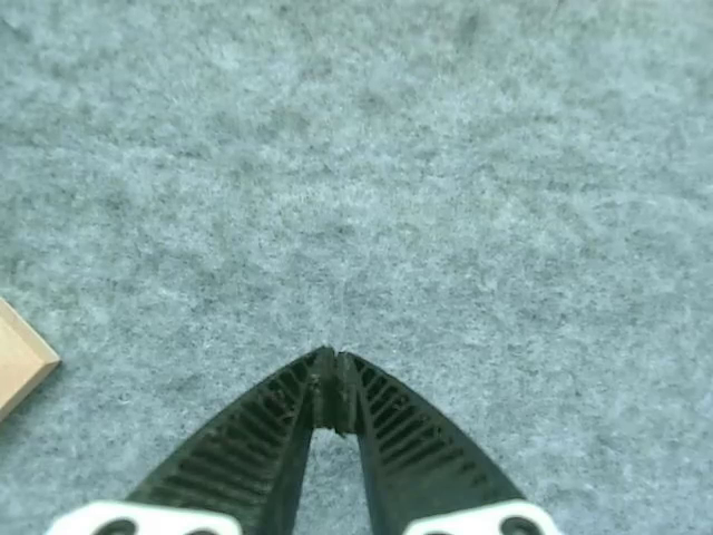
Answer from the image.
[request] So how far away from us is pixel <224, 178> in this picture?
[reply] 15.8 cm
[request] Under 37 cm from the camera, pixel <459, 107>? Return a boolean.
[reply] True
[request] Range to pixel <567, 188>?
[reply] 15.8 cm
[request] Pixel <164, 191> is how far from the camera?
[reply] 15.7 cm
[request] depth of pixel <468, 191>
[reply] 15.8 cm
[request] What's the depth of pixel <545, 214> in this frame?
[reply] 15.8 cm
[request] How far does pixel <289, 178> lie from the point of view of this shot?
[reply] 15.8 cm
